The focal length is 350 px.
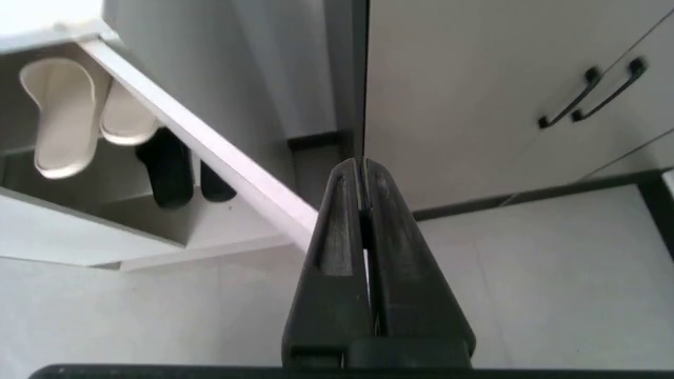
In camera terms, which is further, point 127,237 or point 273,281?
point 273,281

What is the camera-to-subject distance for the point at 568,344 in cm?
96.2

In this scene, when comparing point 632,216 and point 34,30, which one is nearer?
point 34,30

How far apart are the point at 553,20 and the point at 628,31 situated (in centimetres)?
10.2

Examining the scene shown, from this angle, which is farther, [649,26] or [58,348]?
[58,348]

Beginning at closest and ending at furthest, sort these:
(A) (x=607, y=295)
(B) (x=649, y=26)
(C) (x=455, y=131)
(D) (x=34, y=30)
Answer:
(D) (x=34, y=30) → (B) (x=649, y=26) → (C) (x=455, y=131) → (A) (x=607, y=295)

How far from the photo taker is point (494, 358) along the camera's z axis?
96.5cm

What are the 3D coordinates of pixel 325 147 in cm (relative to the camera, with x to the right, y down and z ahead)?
(-2.8, -12.6, 108.6)

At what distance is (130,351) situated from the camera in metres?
1.005

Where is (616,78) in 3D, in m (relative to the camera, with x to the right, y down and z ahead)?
(0.345, -0.135, 0.421)

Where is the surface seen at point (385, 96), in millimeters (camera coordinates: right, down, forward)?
(54, -97, 365)

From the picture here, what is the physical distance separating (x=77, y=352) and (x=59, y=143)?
86.8cm

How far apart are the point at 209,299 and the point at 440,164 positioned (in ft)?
2.611

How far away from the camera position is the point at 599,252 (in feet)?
3.309

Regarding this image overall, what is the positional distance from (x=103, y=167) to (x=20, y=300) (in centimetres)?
70.7

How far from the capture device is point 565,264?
3.302 ft

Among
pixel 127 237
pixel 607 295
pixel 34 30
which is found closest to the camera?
pixel 34 30

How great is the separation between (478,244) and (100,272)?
115.3 cm

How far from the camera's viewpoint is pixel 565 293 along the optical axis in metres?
0.991

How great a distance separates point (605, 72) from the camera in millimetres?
403

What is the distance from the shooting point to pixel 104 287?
104.8 cm

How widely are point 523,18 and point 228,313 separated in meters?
1.006

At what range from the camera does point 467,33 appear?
11.79 inches
